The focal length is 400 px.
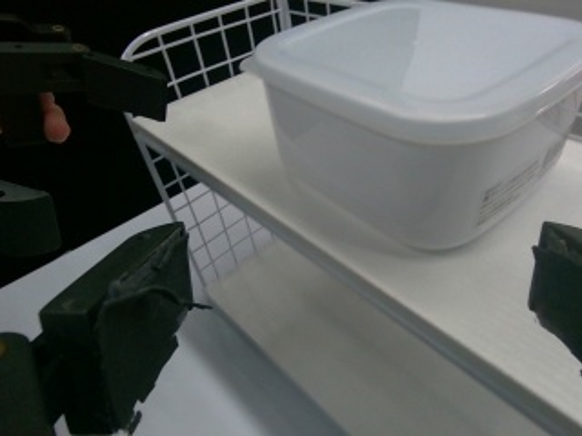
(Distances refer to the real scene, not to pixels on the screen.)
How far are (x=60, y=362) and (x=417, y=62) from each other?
149 millimetres

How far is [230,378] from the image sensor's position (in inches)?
13.74

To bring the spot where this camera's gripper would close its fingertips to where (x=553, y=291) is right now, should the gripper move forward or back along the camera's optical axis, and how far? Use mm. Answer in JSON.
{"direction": "back", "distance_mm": 32}

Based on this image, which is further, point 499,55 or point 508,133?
point 499,55

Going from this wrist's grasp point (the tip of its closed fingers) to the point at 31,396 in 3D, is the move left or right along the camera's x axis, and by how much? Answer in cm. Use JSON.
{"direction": "left", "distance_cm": 5.2}

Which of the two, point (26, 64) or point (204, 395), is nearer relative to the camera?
point (26, 64)

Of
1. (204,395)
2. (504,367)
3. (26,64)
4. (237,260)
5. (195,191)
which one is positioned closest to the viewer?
(504,367)

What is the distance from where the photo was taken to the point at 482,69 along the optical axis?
0.14m

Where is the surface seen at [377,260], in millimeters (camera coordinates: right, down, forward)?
(35, 17, 157)

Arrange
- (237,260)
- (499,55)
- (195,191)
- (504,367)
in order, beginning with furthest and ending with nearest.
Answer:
(195,191), (237,260), (499,55), (504,367)

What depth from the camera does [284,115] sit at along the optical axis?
0.577 ft

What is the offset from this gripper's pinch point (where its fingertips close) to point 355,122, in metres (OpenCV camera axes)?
(0.003, -0.041, 0.021)

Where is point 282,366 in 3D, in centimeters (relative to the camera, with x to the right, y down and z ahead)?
(-0.6, 12.4, 33.2)

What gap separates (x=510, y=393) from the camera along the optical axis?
0.12 metres

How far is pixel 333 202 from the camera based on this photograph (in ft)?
0.61

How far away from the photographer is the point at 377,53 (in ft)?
0.54

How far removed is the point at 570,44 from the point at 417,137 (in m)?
0.09

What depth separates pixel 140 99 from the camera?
202 mm

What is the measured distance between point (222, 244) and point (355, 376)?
0.23m

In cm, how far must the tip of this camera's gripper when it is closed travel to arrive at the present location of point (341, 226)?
6.5

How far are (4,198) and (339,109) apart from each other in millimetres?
104

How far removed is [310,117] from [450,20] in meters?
0.09

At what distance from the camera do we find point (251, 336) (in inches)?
14.15

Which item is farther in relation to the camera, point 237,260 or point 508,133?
point 237,260

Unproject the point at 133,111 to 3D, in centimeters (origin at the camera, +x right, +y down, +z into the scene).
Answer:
(-7.9, -5.4, 20.6)

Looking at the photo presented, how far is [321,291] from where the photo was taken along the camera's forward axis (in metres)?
0.38

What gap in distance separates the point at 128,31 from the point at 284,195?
0.93 m
